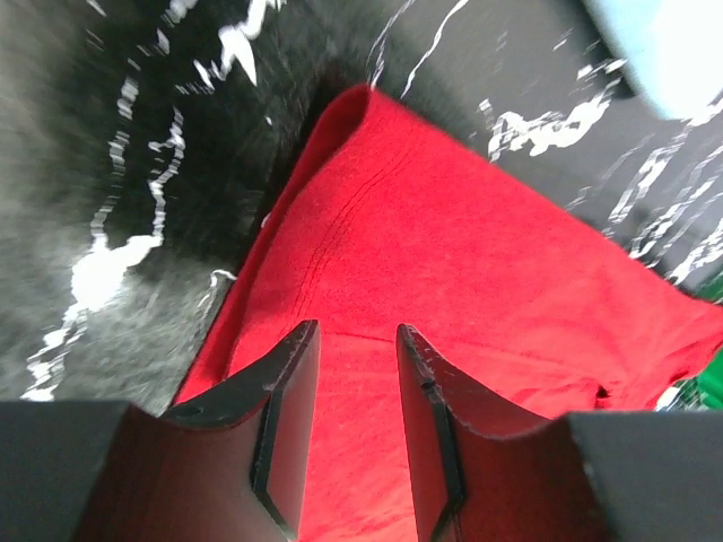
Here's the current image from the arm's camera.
Would a small pan to the right move the turquoise cloth at (669, 40) closer to the edge of the picture?
A: yes
B: no
B
Is the strip of image to the left of the turquoise cloth at (669, 40) wider than the strip to its right?
A: yes
B: no
A
